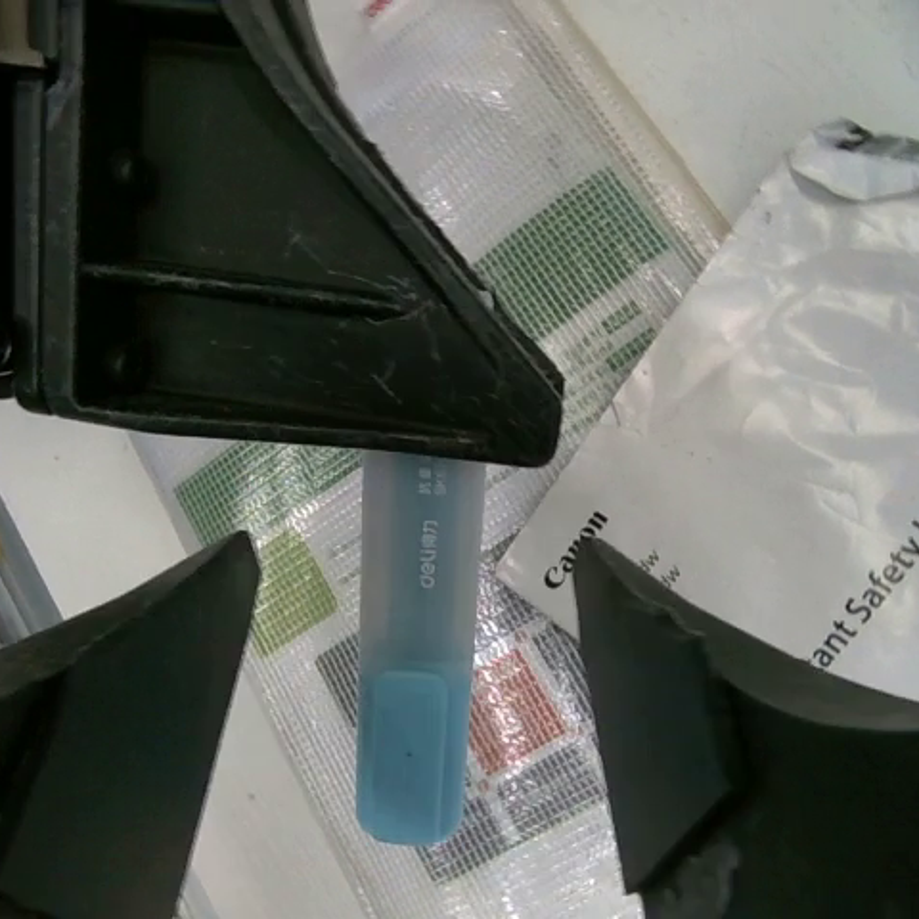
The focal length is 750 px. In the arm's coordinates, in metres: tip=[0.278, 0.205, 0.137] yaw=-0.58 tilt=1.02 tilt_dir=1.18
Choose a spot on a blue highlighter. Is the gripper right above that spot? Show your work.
Blue highlighter: at (414, 575)
Where the gripper would land: (414, 553)
Gap right in the picture ≈ 0.004 m
Gap up in the picture ≈ -0.004 m
Picture right, in the arm's axes = (cos(yaw), sin(yaw)) = (cos(-0.58), sin(-0.58)) = (0.836, -0.548)
Picture up, in the arm's axes = (-sin(yaw), cos(yaw)) = (0.548, 0.836)
Move = gap right × picture right + gap up × picture up = 0.004 × (0.836, -0.548) + (-0.004) × (0.548, 0.836) = (0.001, -0.006) m
New position = tip + move = (0.278, 0.205) + (0.001, -0.006) = (0.279, 0.199) m
Length of the move = √(0.001² + (-0.006)²) = 0.006 m
Lined up (within 0.02 m)? 0.006 < 0.02, so yes
